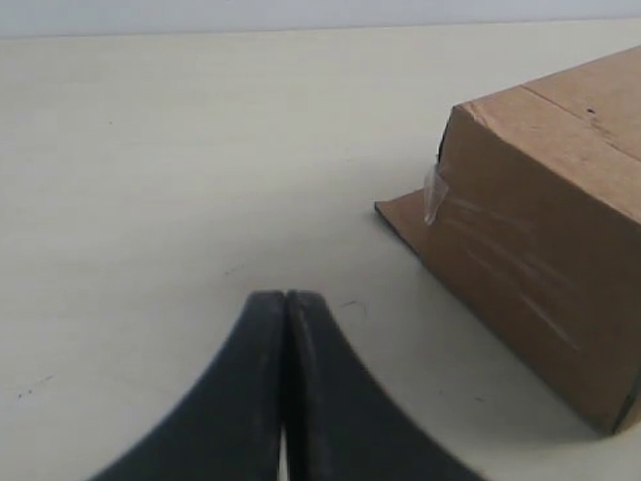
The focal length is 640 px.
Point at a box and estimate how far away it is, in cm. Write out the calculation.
Pixel: (575, 222)
Opposite edges: (528, 83), (638, 420)
Apparent span = sqrt((638 - 528)^2 + (420 - 83)^2) = 354 px
Actual span: about 16.1 cm
Distance = focal length * actual span / apparent span = 640 * 16.1 / 354 = 29.1 cm
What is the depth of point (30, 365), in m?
0.312
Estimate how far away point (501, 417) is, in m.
0.289
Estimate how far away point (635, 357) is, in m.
0.259
